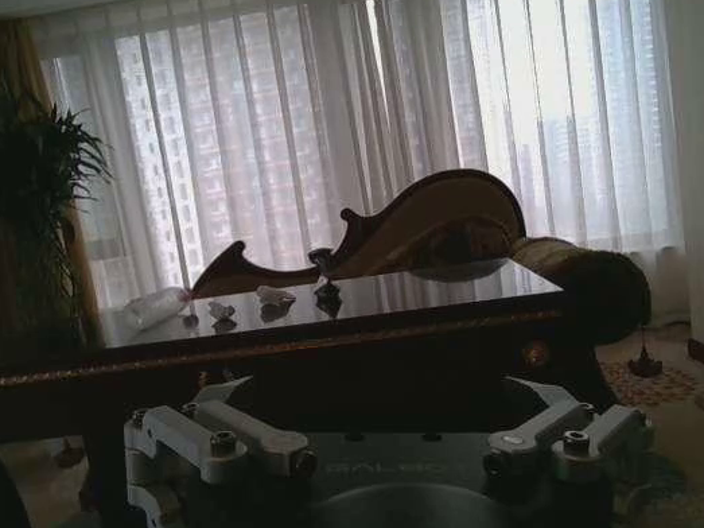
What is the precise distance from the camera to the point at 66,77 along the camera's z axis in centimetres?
316.5

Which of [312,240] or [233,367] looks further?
[312,240]

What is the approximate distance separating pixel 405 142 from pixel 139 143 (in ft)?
5.254

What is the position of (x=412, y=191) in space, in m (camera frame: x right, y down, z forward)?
(0.287, -0.341, 2.486)

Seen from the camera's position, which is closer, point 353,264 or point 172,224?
point 353,264

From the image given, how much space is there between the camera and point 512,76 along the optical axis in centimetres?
298.9

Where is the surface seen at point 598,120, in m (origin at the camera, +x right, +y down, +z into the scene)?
(1.403, -0.818, 2.970)

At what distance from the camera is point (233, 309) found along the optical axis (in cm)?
103.2

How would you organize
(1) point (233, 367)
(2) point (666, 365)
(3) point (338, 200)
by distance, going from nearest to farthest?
(1) point (233, 367) → (2) point (666, 365) → (3) point (338, 200)

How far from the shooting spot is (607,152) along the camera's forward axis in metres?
2.984

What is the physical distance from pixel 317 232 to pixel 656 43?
7.191 ft

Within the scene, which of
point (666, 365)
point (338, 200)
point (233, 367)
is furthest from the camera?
point (338, 200)

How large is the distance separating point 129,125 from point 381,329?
9.400ft

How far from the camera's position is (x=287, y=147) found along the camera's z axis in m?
3.111

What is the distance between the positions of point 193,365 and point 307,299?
27.3cm

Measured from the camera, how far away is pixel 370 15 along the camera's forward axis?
9.851 feet

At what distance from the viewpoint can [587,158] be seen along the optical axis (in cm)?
299.6

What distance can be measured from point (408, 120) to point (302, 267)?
106.2cm

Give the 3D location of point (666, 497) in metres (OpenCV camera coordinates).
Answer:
(0.943, 0.700, 1.550)

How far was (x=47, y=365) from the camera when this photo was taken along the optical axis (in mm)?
918

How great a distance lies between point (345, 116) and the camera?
307.1 cm

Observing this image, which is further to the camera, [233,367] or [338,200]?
[338,200]

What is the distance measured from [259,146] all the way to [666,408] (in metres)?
2.450
